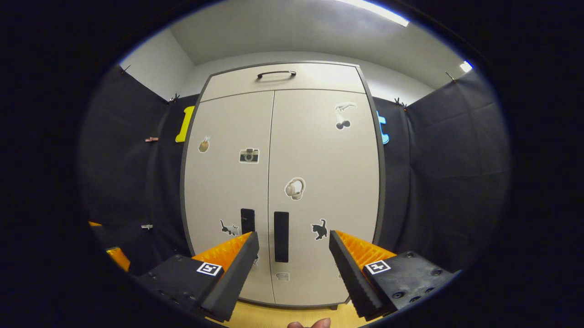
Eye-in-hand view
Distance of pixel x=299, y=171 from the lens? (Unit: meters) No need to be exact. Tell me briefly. The camera is 0.32 metres from pixel x=299, y=171.
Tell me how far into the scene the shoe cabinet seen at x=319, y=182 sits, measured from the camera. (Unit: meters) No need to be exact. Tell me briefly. Looks like 0.31 metres.
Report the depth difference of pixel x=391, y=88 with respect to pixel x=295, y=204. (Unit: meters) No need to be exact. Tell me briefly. Close to 0.67 metres.
